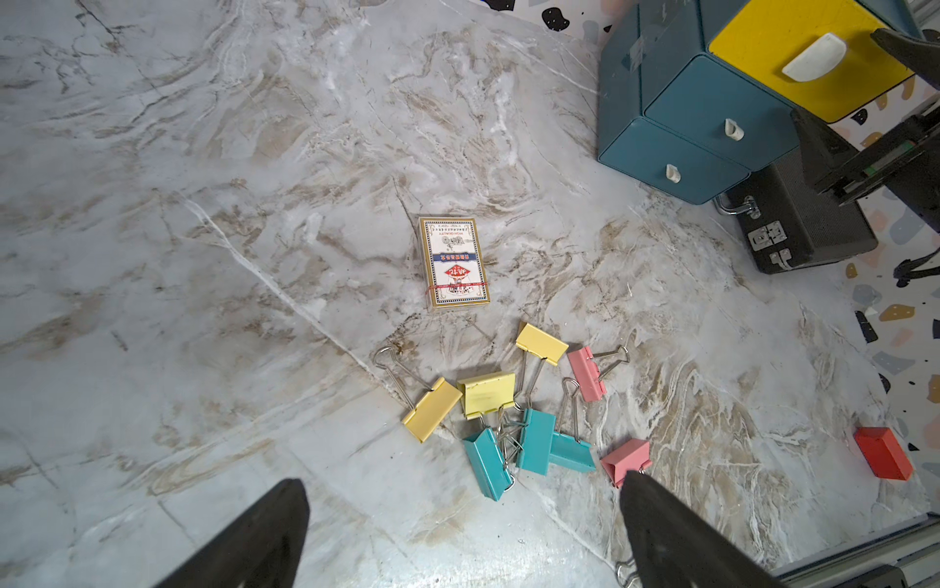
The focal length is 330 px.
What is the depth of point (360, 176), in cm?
33.4
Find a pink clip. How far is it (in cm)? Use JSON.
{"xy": [628, 458], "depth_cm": 32.7}
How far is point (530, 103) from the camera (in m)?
0.446
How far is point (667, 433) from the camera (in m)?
0.370
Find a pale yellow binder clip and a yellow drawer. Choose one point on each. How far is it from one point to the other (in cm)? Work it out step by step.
Pale yellow binder clip: pixel (426, 415), depth ≈ 28.2 cm
Yellow drawer: pixel (775, 27), depth ≈ 29.7 cm
Difference across the image ≈ 44.9 cm
Depth difference = 29.7 − 28.2 = 1.5 cm
Distance = √(difference across the image² + depth difference²) = √(44.9² + 1.5²) = 44.9 cm
